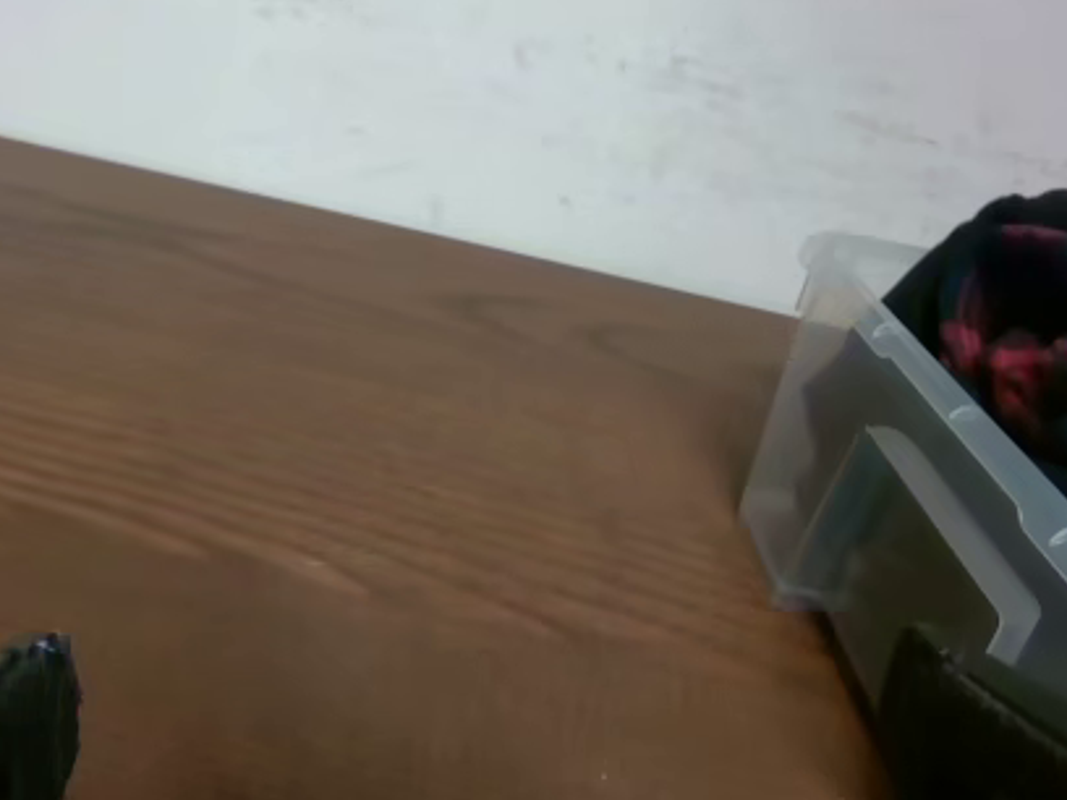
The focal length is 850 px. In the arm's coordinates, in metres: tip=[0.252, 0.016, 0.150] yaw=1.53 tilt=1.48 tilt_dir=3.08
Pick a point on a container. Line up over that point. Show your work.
Container: at (914, 526)
Going straight down, the gripper lands: below the picture
Offset right in the picture ≈ 0.167 m
Offset up in the picture ≈ 0.148 m
Picture right, in the arm's axes = (cos(yaw), sin(yaw)) = (cos(1.53), sin(1.53)) = (0.041, 0.999)
Picture up, in the arm's axes = (-sin(yaw), cos(yaw)) = (-0.999, 0.041)
Move = offset right · picture right + offset up · picture up = 0.167 · (0.041, 0.999) + 0.148 · (-0.999, 0.041) = (-0.141, 0.173) m
New position = tip + move = (0.252, 0.016) + (-0.141, 0.173) = (0.111, 0.189) m
Length of the move = √((-0.141)² + 0.173²) = 0.223 m
Lined up already (within 0.02 m)? 0.223 ≥ 0.02, so no
